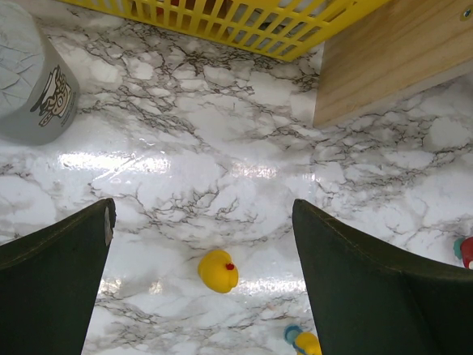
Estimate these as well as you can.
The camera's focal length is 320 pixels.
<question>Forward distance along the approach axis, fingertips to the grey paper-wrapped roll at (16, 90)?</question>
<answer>12.2 centimeters</answer>
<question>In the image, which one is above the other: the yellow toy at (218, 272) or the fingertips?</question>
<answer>the fingertips</answer>
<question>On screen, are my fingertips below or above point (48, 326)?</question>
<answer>above</answer>
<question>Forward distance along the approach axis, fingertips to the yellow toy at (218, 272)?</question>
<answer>4.3 centimeters</answer>
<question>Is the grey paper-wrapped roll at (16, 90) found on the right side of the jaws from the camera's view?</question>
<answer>no</answer>
